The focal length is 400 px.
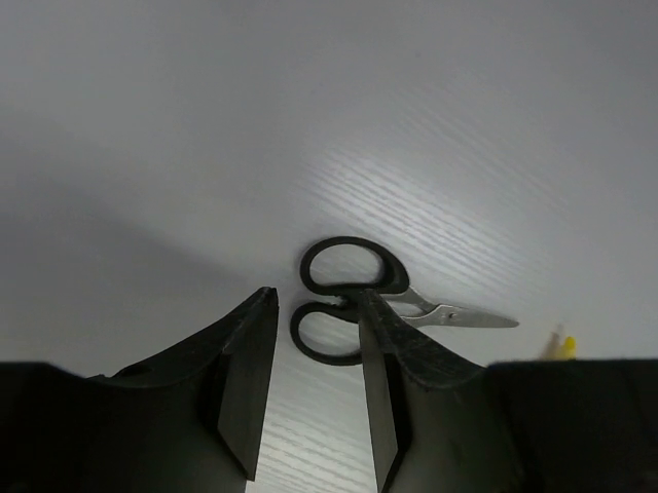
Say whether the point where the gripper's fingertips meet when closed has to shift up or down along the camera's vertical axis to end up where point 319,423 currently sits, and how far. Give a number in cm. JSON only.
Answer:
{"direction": "down", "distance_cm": 6.2}

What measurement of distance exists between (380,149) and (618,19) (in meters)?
0.14

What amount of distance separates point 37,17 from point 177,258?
0.10 m

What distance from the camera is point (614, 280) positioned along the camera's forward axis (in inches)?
8.43

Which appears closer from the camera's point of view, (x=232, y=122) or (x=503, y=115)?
(x=232, y=122)

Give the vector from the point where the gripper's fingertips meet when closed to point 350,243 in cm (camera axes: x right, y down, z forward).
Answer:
(1.4, -2.0, 2.9)

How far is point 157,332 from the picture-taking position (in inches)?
6.41

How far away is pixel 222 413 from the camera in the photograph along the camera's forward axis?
81 mm

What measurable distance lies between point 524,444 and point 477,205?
17.4cm

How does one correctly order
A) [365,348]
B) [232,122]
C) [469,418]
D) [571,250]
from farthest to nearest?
[571,250], [232,122], [365,348], [469,418]

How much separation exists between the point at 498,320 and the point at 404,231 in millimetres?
68

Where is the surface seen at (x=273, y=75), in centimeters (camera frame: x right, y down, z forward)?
(-2.4, -7.2, 16.4)

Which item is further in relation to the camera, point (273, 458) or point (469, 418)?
point (273, 458)

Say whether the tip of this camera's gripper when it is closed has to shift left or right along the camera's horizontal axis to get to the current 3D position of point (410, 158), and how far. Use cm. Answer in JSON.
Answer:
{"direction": "right", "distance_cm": 4.1}

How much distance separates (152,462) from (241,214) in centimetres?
11.9

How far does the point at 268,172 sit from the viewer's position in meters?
0.17

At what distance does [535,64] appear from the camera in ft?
0.63

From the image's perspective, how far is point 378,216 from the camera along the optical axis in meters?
0.18

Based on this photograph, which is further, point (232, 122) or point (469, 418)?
point (232, 122)

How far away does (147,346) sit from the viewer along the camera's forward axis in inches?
6.40

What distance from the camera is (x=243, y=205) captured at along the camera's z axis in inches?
6.54

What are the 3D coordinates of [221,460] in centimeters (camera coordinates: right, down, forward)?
(-2.2, 4.2, 8.1)

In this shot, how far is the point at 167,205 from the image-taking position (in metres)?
0.16

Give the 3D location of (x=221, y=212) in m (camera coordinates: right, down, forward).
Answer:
(-0.045, -0.016, 0.164)

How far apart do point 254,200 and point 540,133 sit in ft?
0.47

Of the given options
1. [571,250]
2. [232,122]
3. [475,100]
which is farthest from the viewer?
[571,250]

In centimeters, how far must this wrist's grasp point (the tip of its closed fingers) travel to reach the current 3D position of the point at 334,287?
2.8
